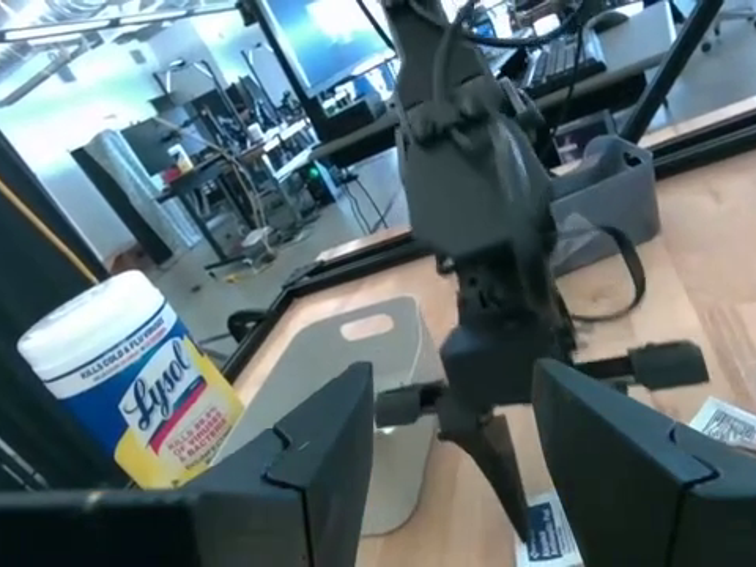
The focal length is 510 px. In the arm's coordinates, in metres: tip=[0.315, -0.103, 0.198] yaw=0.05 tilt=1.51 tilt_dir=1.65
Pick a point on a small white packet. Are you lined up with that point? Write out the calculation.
Small white packet: pixel (722, 419)
Going straight down, the gripper lands: below the image
Gap right in the image: about 0.117 m
Gap up in the image: about 0.154 m
Image right, in the arm's axes = (cos(yaw), sin(yaw)) = (cos(0.05), sin(0.05)) = (0.999, 0.050)
Image up, in the arm's axes = (-sin(yaw), cos(yaw)) = (-0.050, 0.999)
Move = gap right * image right + gap up * image up = 0.117 * (0.999, 0.050) + 0.154 * (-0.050, 0.999) = (0.109, 0.160) m
Goal = tip + move = (0.315, -0.103) + (0.109, 0.160) = (0.424, 0.057) m
Distance to move = sqrt(0.109^2 + 0.160^2) = 0.194 m
Lined up (within 0.02 m)? 0.194 >= 0.02, so no
